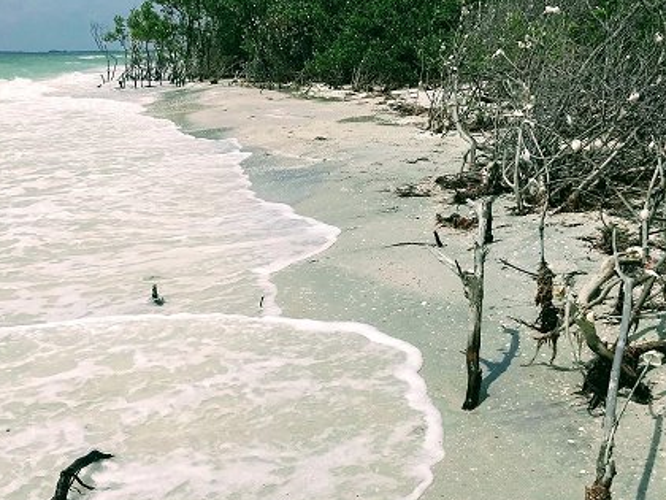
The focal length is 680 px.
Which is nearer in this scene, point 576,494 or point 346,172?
point 576,494

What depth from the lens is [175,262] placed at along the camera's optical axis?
303 inches

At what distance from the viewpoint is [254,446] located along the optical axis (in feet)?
13.9

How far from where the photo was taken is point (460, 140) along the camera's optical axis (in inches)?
560

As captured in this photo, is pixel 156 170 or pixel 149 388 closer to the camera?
pixel 149 388

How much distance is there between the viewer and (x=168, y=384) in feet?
16.3

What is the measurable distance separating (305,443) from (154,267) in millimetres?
3881

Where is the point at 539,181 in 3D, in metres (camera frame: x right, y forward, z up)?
(2.48, 8.38, 0.83)

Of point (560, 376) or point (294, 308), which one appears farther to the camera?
point (294, 308)

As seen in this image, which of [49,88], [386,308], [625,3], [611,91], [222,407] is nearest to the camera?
[222,407]

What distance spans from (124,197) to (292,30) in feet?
72.6

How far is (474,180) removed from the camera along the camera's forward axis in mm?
10090

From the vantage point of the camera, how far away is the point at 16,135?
63.6ft

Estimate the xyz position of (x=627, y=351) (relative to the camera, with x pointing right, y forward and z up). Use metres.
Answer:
(1.80, 4.33, -0.62)

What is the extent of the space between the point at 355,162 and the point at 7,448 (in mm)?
9115

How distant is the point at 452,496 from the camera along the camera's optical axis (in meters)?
3.75

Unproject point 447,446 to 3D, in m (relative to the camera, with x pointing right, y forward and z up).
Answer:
(0.68, 4.19, -1.18)

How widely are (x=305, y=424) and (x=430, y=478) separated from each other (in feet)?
3.06

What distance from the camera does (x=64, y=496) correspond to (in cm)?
359

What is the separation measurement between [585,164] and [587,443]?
534cm

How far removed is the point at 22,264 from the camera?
25.7 ft

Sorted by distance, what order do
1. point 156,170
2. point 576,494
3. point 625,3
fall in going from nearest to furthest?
1. point 576,494
2. point 625,3
3. point 156,170

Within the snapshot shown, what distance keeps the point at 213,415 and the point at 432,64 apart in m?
18.7
